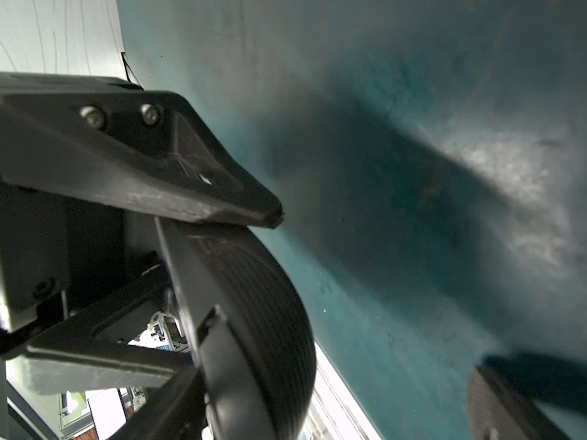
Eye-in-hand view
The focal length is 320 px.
### How far to the side of the end effector does the black mouse at [256, 337] lie?
Left: 0.7 in.

